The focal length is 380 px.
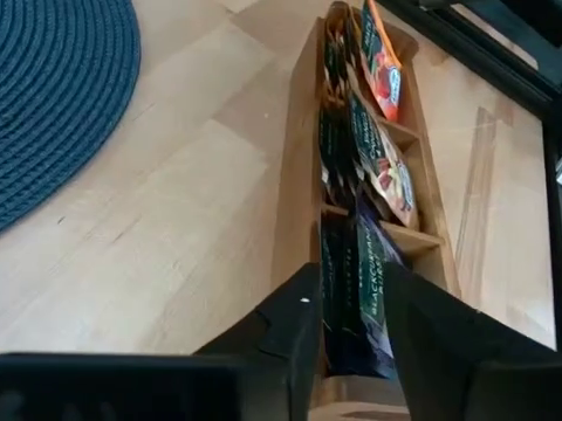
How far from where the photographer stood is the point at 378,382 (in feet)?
0.383

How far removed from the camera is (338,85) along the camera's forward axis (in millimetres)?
207

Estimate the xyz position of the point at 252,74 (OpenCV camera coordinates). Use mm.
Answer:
(-20, -99, 277)

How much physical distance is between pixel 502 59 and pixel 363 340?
47.0cm

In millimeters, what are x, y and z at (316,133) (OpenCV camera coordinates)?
(18, -38, 186)

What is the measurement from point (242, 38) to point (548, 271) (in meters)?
0.305

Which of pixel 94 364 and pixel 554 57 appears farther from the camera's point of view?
pixel 554 57

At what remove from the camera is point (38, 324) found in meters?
0.148

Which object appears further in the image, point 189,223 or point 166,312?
point 189,223

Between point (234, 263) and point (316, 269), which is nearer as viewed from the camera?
point (316, 269)

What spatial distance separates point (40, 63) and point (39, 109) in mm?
32

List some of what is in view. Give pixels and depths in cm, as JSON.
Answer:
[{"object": "dark tea sachet", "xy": [355, 291], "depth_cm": 13.5}]

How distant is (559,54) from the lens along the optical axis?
0.605 meters

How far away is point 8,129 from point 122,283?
9.3 cm

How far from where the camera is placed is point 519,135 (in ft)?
1.302

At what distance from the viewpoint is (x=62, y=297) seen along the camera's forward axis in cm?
15.6

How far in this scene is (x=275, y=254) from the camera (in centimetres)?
20.2

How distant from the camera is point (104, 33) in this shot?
0.796 ft
